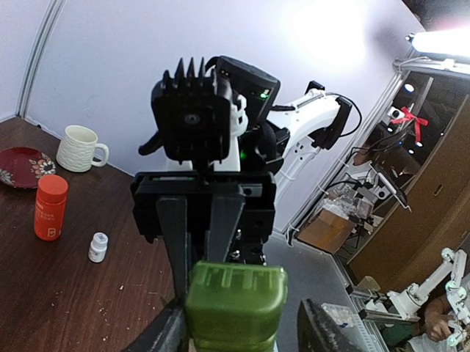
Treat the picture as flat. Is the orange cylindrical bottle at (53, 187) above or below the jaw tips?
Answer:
above
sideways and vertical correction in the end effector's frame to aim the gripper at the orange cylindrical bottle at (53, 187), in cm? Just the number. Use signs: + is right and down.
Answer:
-29.4, 4.5
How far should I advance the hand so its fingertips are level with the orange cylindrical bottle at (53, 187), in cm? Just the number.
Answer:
21.0
